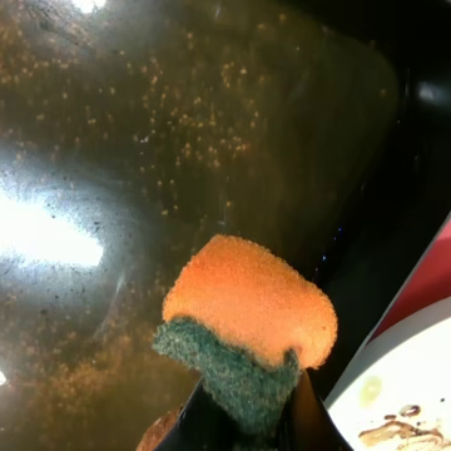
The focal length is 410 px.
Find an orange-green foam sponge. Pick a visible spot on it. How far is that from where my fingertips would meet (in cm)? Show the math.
Where the fingertips would meet: at (253, 369), depth: about 9.5 cm
Orange-green foam sponge: at (241, 292), depth: about 8.0 cm
Forward = object depth - fingertip depth = 8.0 - 9.5 = -1.5 cm
Right of the fingertips: about -0.2 cm
Down from the fingertips: about -2.1 cm
Straight-line distance = sqrt(forward^2 + right^2 + down^2) = sqrt((-1.5)^2 + (-0.2)^2 + (-2.1)^2) = 2.6 cm
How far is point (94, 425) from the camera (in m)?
0.176
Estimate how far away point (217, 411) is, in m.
0.067
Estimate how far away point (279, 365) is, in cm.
7.4
